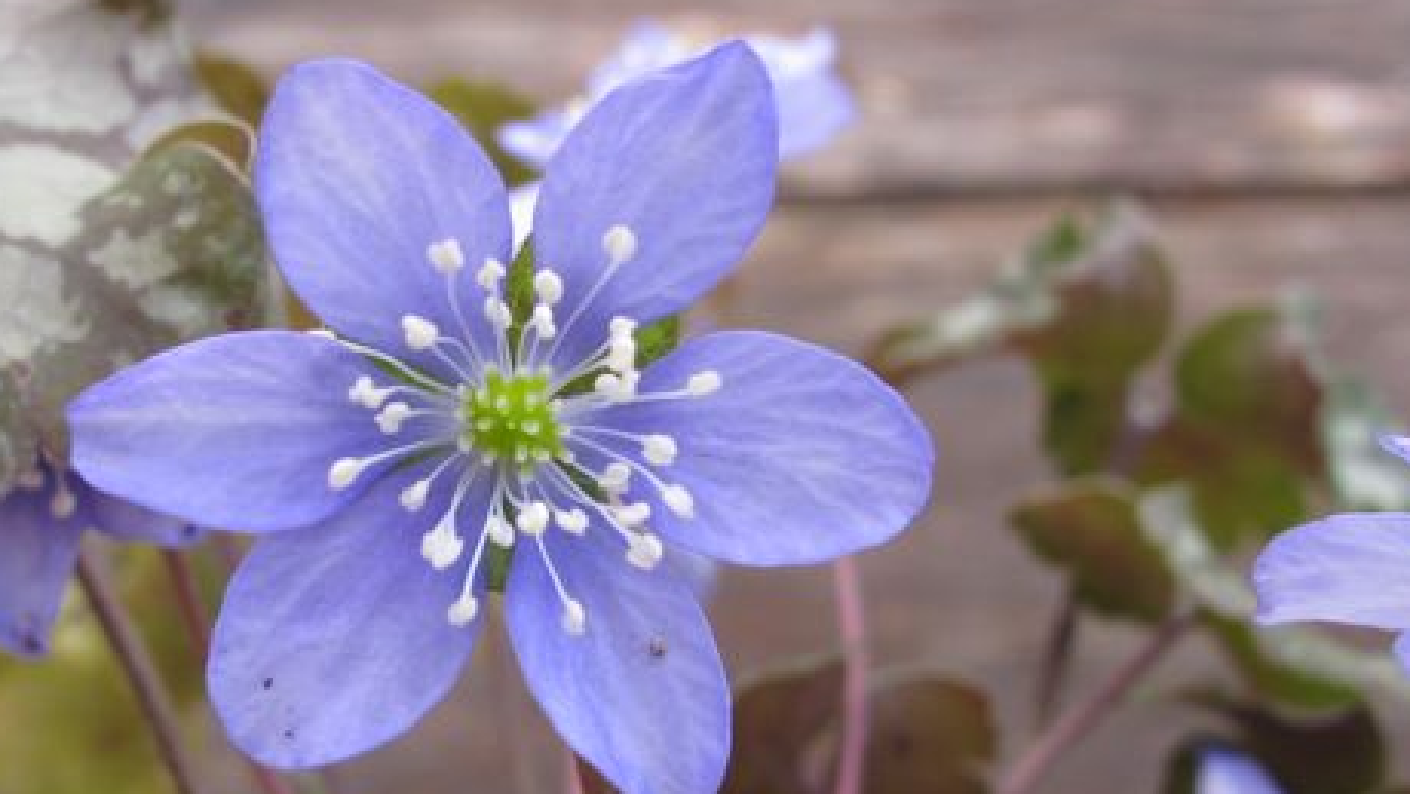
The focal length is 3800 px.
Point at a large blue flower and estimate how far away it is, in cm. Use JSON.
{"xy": [501, 427], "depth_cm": 14.6}
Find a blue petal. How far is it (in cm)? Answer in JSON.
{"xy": [657, 194], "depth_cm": 14.1}
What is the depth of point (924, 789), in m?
0.189
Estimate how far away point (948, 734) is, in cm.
18.6
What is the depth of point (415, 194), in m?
0.142
